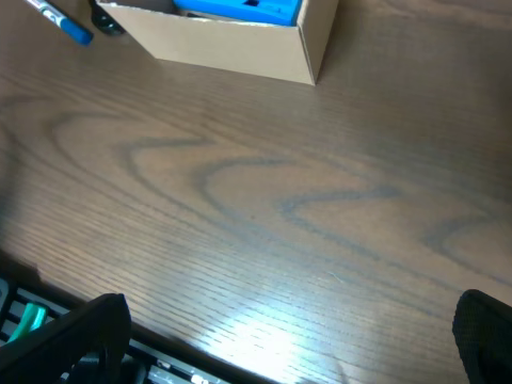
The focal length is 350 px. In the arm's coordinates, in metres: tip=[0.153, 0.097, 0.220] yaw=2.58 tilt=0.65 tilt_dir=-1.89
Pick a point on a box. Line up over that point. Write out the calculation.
Box: pixel (264, 49)
Where the gripper would land: (334, 278)
Error right in the image: about -0.054 m
Error up in the image: about 0.198 m
Image right, in the arm's axes = (cos(yaw), sin(yaw)) = (cos(2.58), sin(2.58)) = (-0.846, 0.533)
Image up, in the arm's axes = (-sin(yaw), cos(yaw)) = (-0.533, -0.846)
Move = error right * image right + error up * image up = -0.054 * (-0.846, 0.533) + 0.198 * (-0.533, -0.846) = (-0.060, -0.196) m
Target = tip + move = (0.153, 0.097) + (-0.060, -0.196) = (0.093, -0.099) m
Length of the move = sqrt((-0.060)^2 + (-0.196)^2) = 0.205 m
Lined up already (within 0.02 m)? 0.205 >= 0.02, so no
